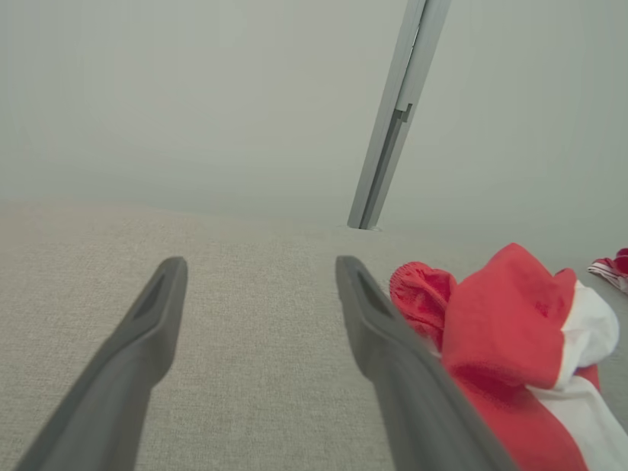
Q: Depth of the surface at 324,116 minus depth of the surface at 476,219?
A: Approximately -16.7 cm.
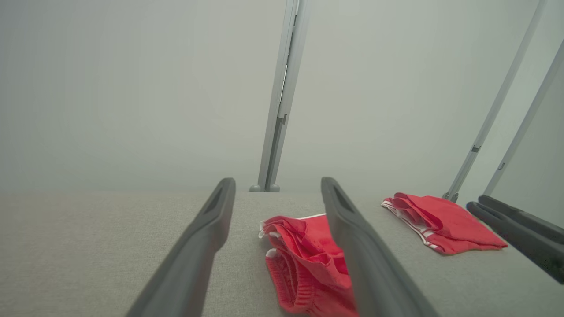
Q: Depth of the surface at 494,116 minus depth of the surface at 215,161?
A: Approximately 30.2 cm.
